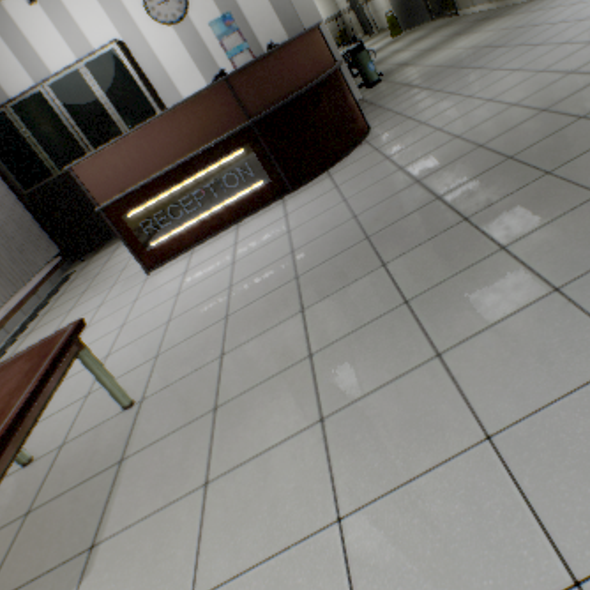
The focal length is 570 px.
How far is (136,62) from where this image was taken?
26.2 ft

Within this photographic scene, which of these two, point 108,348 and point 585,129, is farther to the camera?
point 108,348

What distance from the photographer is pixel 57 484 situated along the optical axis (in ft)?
9.56

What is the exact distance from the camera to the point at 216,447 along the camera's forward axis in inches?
94.2

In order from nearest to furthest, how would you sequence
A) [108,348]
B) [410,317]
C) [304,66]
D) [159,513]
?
1. [159,513]
2. [410,317]
3. [108,348]
4. [304,66]

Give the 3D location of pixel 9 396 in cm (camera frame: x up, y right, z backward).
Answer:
(-42, -117, -256)

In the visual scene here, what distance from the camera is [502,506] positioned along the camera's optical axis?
1.40 metres

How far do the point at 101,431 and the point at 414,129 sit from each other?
3647 millimetres

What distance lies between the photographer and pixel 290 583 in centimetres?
160

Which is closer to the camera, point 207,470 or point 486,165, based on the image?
point 207,470

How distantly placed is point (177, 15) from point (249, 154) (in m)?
3.73

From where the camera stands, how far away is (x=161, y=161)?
527 centimetres

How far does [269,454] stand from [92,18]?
757 cm

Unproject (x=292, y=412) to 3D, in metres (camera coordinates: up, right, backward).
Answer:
(-0.47, 0.00, -2.30)

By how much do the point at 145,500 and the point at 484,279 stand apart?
1637 millimetres

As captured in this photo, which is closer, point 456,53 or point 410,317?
point 410,317

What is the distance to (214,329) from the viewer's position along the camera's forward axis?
3.53 m

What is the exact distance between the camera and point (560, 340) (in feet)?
5.79

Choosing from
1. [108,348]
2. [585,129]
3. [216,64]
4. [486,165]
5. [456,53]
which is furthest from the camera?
[216,64]

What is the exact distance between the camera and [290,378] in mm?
2527

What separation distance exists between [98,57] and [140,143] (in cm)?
308

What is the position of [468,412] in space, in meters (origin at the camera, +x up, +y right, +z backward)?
(-0.37, 0.55, -1.74)

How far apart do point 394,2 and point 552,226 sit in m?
13.2
